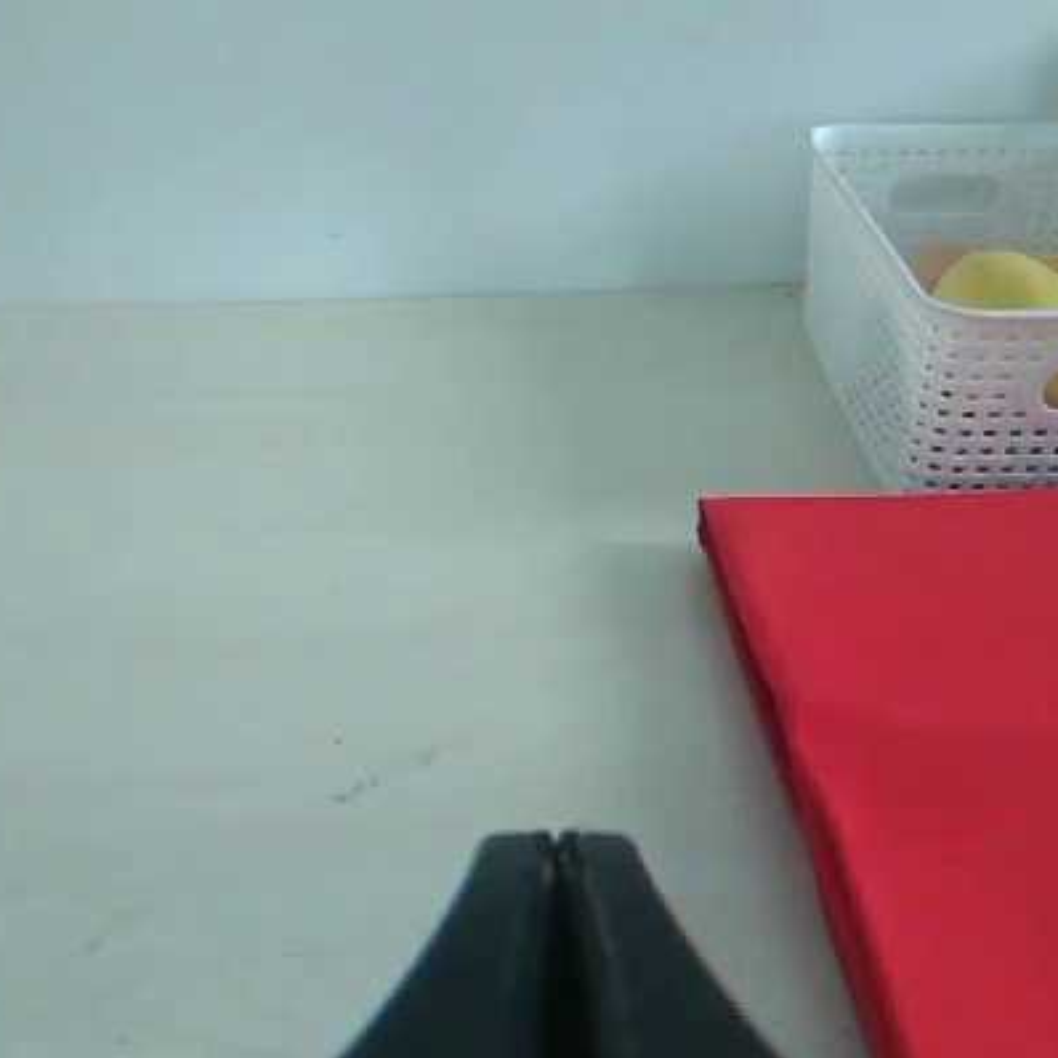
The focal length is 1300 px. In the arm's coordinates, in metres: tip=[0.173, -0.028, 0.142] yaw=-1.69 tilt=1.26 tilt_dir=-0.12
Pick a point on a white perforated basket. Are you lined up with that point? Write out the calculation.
White perforated basket: pixel (939, 384)
Going straight down, the gripper lands: below the picture
Gap right in the picture ≈ 0.136 m
Gap up in the picture ≈ 0.331 m
Picture right, in the arm's axes = (cos(yaw), sin(yaw)) = (cos(-1.69), sin(-1.69)) = (-0.119, -0.993)
Picture up, in the arm's axes = (-sin(yaw), cos(yaw)) = (0.993, -0.119)
Move = gap right × picture right + gap up × picture up = 0.136 × (-0.119, -0.993) + 0.331 × (0.993, -0.119) = (0.312, -0.174) m
Goal = tip + move = (0.173, -0.028) + (0.312, -0.174) = (0.485, -0.202) m
Distance to move = √(0.312² + (-0.174)²) = 0.357 m
Lined up (within 0.02 m)? 0.357 ≥ 0.02, so no
